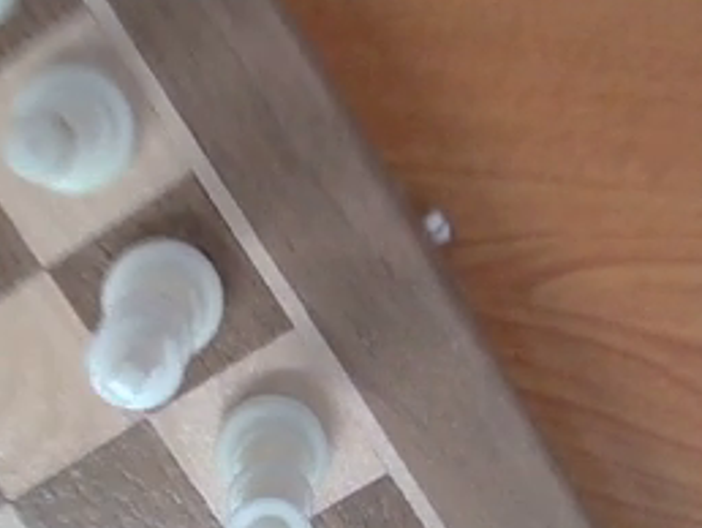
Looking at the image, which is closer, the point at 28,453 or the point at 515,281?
the point at 28,453

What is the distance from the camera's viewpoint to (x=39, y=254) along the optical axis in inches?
6.86

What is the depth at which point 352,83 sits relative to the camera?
19.7 centimetres

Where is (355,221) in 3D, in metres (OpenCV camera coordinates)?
(0.000, -0.007, 0.177)

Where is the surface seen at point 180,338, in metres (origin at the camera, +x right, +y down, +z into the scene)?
(-0.024, 0.010, 0.145)

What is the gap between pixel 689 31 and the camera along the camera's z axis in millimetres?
199

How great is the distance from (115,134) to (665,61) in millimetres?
100

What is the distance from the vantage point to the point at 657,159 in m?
0.20

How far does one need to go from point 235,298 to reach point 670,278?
8.5 centimetres

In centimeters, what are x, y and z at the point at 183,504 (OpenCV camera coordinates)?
(-3.0, 4.2, 18.4)

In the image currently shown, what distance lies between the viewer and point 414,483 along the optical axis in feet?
0.61

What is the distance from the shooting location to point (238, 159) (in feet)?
0.57

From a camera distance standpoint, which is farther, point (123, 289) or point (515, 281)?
point (515, 281)

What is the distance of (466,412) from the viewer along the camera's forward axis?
0.18 m

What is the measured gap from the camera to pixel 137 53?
0.17 meters

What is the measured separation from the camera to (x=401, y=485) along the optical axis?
18.6cm

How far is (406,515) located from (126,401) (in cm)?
7.0

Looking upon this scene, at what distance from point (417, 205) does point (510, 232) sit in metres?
0.02

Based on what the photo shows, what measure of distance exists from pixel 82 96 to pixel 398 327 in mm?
64

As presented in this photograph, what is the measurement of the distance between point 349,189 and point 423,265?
0.058 feet
